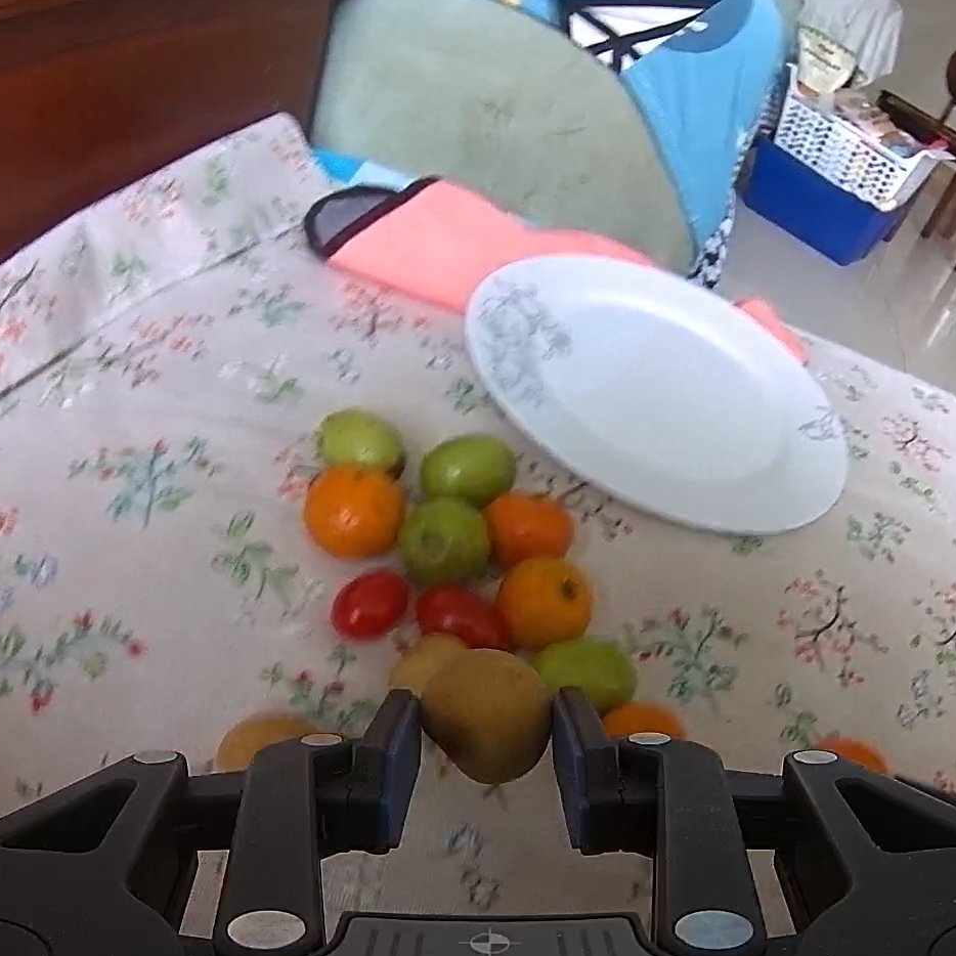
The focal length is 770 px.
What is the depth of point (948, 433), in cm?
46.9
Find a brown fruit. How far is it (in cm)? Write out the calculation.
Location: (482, 700)
Edges: (445, 663), (537, 763)
Apparent size = sqrt((537 - 445)**2 + (763 - 663)**2) = 136 px
True size ~ 2.7 cm
Distance = focal length * true size / apparent size = 770 * 2.7 / 136 = 15.3 cm
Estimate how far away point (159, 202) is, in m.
0.347
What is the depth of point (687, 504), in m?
0.309
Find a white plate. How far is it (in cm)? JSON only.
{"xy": [624, 367], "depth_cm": 37.9}
